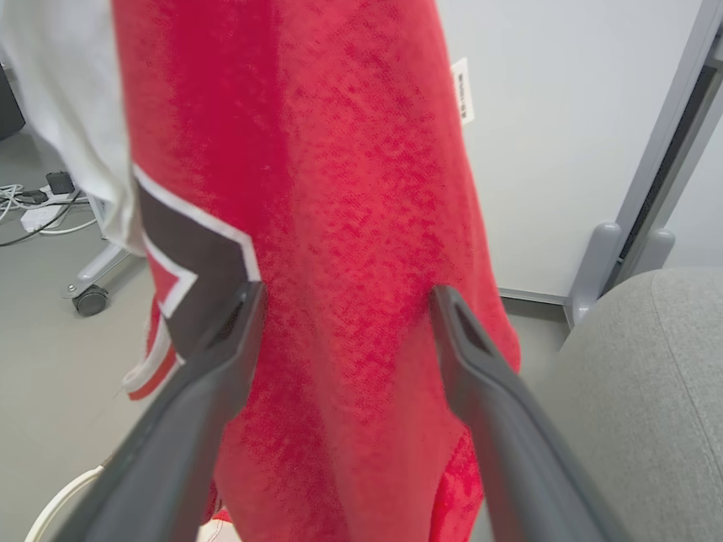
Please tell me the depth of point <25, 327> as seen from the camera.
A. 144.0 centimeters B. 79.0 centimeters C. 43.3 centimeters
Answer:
B. 79.0 centimeters
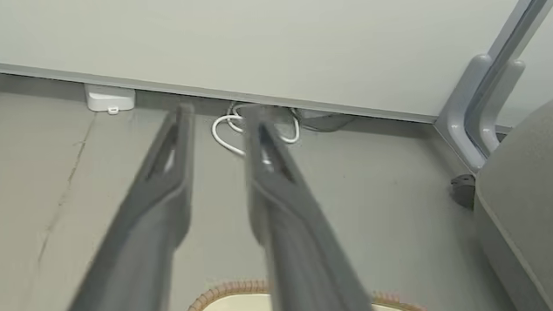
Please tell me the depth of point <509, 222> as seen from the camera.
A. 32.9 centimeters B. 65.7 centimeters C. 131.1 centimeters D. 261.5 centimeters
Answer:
B. 65.7 centimeters
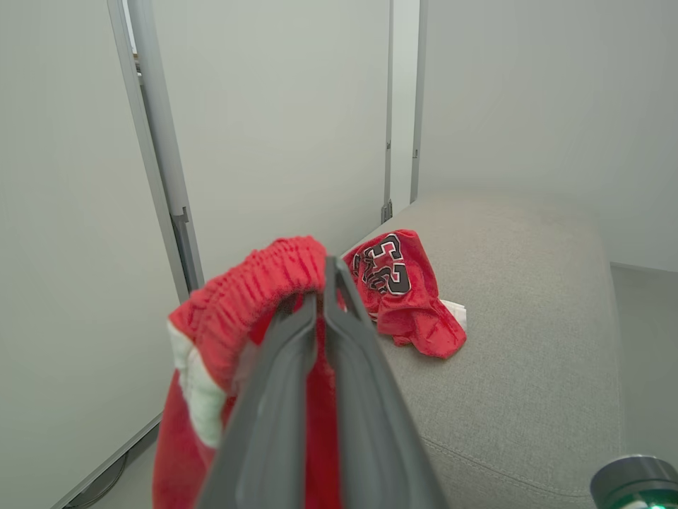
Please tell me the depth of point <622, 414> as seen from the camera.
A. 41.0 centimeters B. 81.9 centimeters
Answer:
A. 41.0 centimeters
